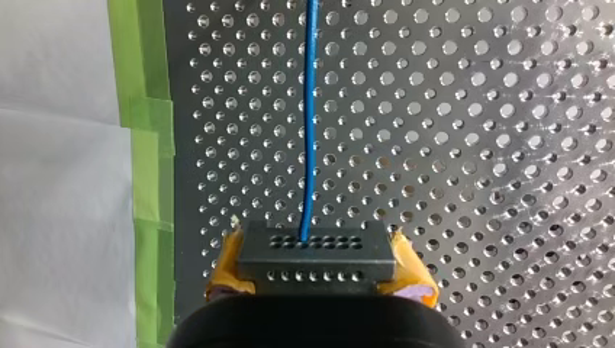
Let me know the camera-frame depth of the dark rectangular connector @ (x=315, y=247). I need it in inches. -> 5 in
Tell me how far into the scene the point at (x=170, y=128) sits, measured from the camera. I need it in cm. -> 36 cm
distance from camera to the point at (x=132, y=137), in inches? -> 15 in
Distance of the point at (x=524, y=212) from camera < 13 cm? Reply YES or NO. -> NO
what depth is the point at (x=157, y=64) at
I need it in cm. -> 35 cm
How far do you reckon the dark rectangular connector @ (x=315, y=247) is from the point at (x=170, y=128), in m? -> 0.28 m
